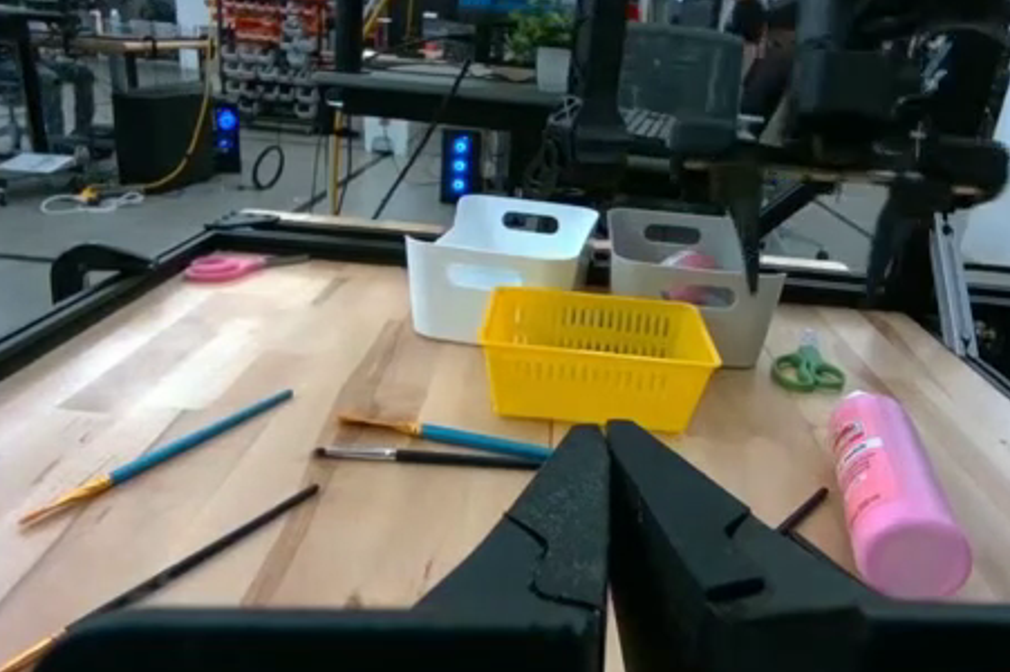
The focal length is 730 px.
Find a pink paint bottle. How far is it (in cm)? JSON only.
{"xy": [908, 534], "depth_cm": 32.4}
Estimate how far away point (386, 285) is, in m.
0.687
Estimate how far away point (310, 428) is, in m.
0.437
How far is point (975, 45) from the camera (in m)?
0.644
